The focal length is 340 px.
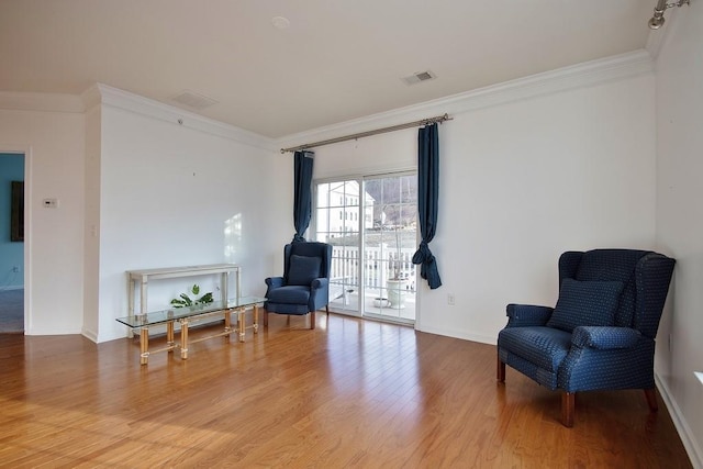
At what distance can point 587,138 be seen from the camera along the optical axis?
3197mm

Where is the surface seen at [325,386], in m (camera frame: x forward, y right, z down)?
(2.68, -0.20, 1.18)

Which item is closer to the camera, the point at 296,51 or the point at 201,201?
the point at 296,51

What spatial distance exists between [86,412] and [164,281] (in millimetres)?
2184

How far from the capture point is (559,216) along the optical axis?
10.9ft

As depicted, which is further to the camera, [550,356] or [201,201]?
[201,201]

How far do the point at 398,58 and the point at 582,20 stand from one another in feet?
4.61

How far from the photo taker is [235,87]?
12.1 ft

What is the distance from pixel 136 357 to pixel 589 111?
4.84m

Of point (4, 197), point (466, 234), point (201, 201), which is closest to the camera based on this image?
point (466, 234)

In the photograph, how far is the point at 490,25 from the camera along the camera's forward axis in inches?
103

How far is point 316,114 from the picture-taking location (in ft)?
15.0

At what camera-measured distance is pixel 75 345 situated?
362 cm

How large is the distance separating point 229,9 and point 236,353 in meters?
2.94

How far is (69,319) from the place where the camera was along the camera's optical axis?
4031mm

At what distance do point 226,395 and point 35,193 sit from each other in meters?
3.48

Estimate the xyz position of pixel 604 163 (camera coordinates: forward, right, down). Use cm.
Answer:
(312, 230, -65)

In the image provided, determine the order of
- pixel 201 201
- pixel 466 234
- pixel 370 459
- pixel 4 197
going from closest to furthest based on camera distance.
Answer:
pixel 370 459
pixel 466 234
pixel 201 201
pixel 4 197

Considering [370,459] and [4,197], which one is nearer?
[370,459]

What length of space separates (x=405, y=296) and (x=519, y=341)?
212 cm

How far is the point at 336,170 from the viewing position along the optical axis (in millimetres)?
5062

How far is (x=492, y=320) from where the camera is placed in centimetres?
370

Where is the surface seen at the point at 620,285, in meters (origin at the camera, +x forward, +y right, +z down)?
(2.48, 1.94, 0.36)
